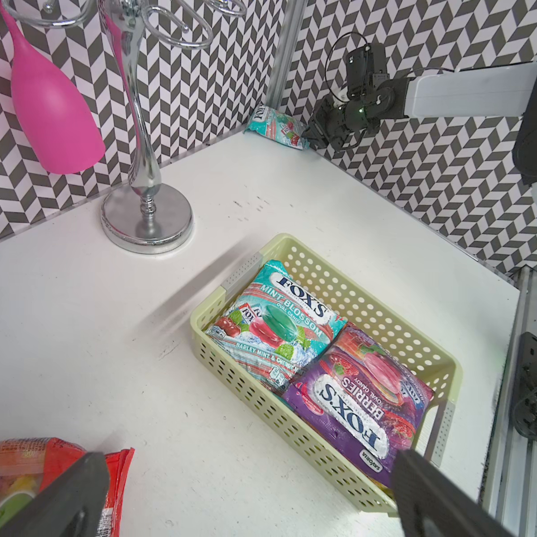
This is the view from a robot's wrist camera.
**Question:** Which is farther from the spot the photo was taken from, the teal candy bag at pixel column 276, row 329 or the pale green basket?
**Answer:** The pale green basket, it's more distant.

**Question:** What's the camera depth reading for the purple candy bag at pixel column 357, row 396?
**Answer:** I'd estimate 337 millimeters.

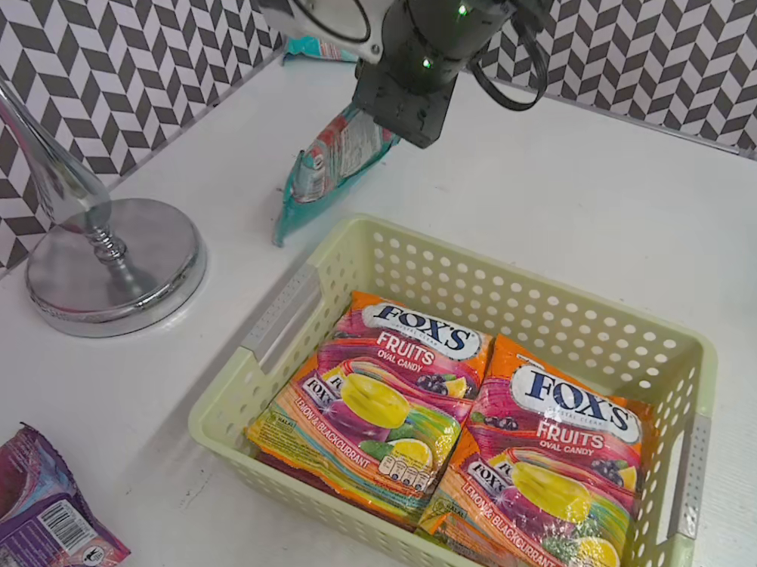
**Question:** What's the camera depth reading for the pale green basket?
**Answer:** I'd estimate 380 millimeters.

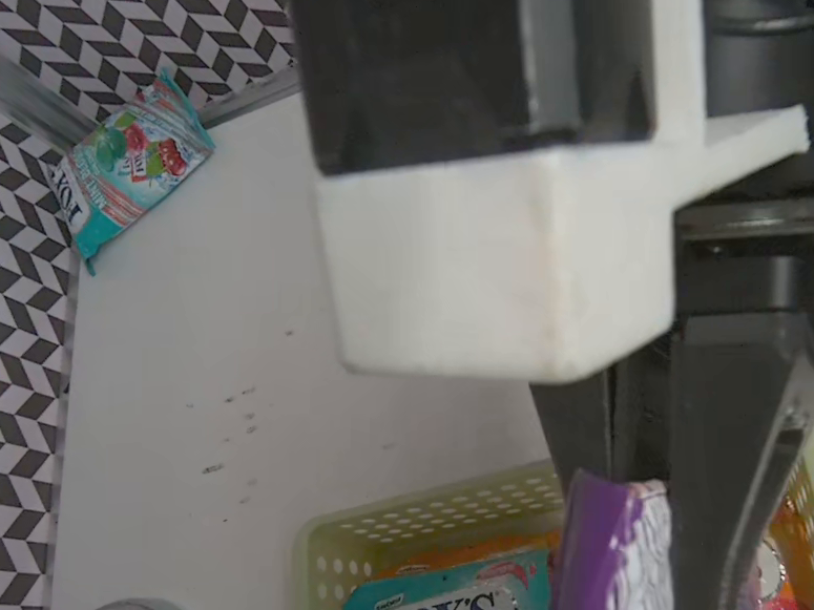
**Question:** What's the camera depth reading for the teal candy bag at pixel column 132, row 162?
**Answer:** I'd estimate 604 millimeters.

